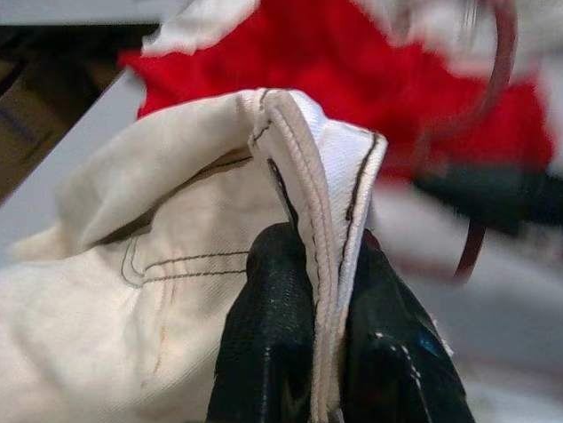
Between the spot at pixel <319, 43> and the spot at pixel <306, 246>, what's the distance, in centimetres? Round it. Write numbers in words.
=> Forty centimetres.
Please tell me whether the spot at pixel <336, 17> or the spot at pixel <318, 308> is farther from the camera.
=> The spot at pixel <336, 17>.
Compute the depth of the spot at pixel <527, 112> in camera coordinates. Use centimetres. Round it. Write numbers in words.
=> Thirty centimetres.
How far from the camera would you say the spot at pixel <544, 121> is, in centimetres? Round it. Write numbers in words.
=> Thirty-two centimetres.
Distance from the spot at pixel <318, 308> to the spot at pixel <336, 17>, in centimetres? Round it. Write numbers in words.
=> Forty-one centimetres.
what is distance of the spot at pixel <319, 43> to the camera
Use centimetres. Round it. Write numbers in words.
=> Forty-one centimetres.
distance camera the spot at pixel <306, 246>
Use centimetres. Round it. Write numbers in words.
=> Six centimetres.
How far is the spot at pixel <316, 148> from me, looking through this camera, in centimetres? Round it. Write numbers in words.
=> Six centimetres.
